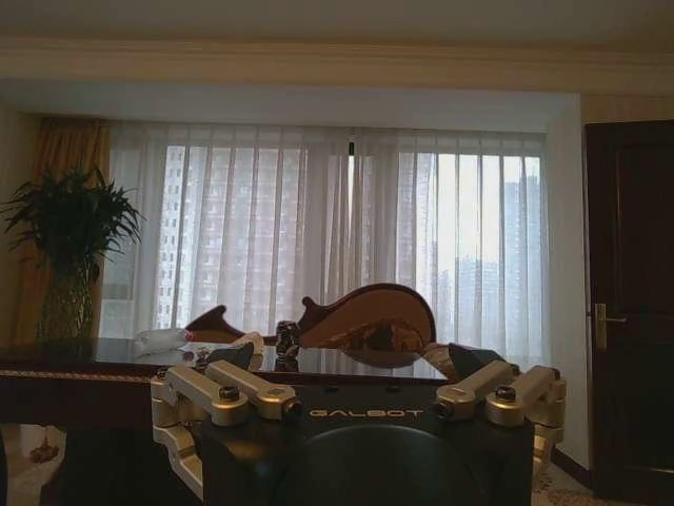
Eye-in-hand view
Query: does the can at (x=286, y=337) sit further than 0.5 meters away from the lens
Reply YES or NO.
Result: YES
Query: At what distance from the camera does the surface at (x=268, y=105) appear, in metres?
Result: 2.86 meters
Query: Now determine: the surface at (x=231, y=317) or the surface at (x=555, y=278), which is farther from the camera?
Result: the surface at (x=231, y=317)
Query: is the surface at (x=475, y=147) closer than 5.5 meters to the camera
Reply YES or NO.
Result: YES
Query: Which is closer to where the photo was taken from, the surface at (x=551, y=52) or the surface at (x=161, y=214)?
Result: the surface at (x=551, y=52)
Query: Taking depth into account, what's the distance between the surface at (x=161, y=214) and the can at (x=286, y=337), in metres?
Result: 2.62 meters
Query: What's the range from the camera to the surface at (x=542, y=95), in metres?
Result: 2.48 meters
